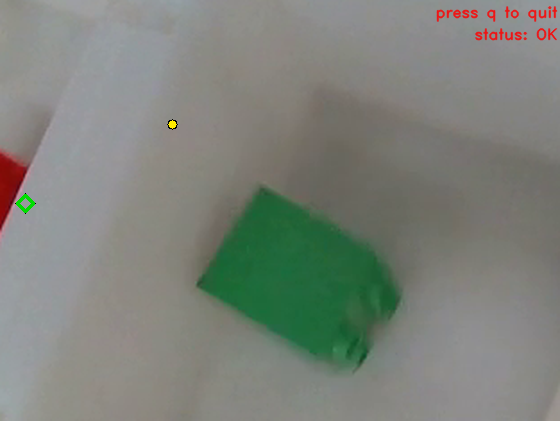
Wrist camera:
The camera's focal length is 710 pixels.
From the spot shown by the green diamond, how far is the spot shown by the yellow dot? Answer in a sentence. It comes to 3.4 centimeters.
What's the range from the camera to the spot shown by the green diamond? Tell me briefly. Maybe 15.4 centimeters.
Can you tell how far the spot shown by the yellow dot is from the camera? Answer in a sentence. It's about 15.8 centimeters away.
